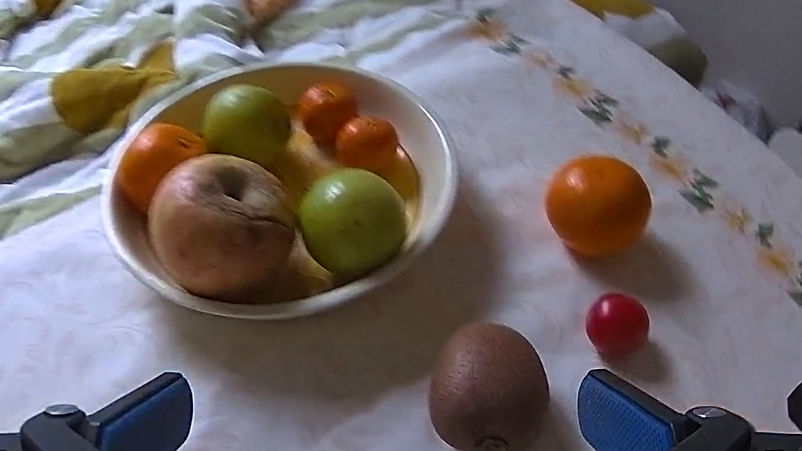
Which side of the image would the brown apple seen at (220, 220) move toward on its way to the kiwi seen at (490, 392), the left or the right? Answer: right
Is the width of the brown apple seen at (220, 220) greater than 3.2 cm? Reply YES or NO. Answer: YES.
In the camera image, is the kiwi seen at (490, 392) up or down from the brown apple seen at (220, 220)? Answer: down
